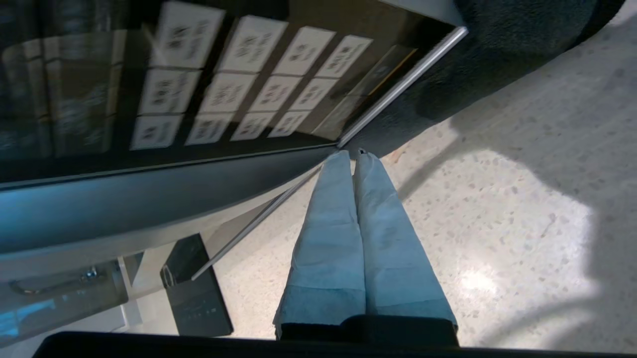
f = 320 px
If I'm looking through this camera, how far away is the surface at x=326, y=145?
Maybe 6.5 in.

Depth of the surface at x=612, y=317 from the viewer?
The camera is 5.8 in from the surface at x=612, y=317.

Could you estimate how far the surface at x=468, y=278 is from the camera?
Close to 7.7 in.

Is distance camera to the surface at x=459, y=239 smaller than 12 in? Write 1 for yes and 0 for no.
1

The surface at x=239, y=271 is how far from the camera?
Its depth is about 16.4 in.

How far is the surface at x=239, y=271 located from the surface at x=468, y=278?
About 11.8 in apart.

Check which of the surface at x=229, y=304 and the surface at x=477, y=61 is farther from the camera.
The surface at x=229, y=304 is deeper.

Give me the direct distance from the surface at x=612, y=317 to the surface at x=229, y=304.
Somewhere around 16.7 in.

